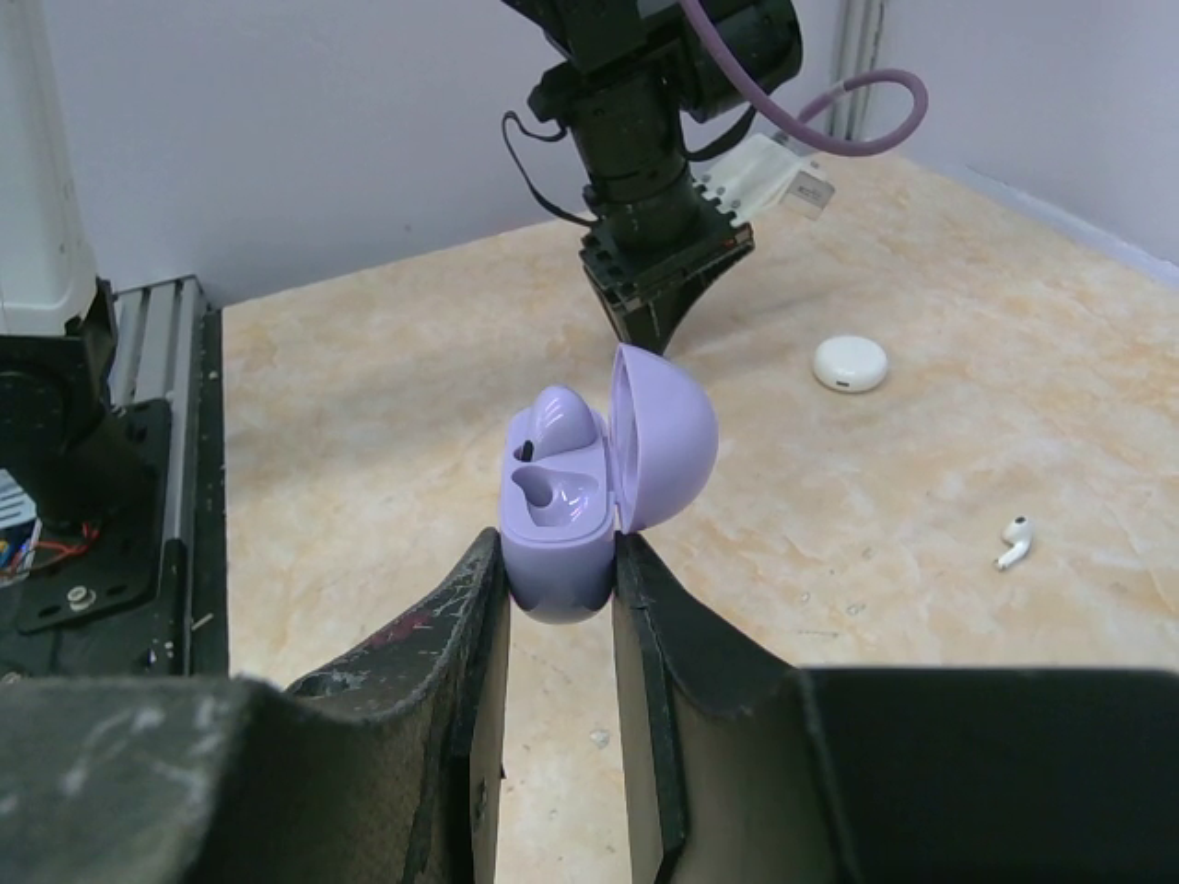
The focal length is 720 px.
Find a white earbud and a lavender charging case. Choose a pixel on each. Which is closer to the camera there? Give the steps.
White earbud: at (1017, 533), depth ≈ 38.2 cm
Lavender charging case: at (640, 465), depth ≈ 11.9 cm
Comparison: 11.9 < 38.2
Answer: lavender charging case
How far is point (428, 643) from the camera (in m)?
0.087
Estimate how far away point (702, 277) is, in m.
0.463
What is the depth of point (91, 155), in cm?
60.8
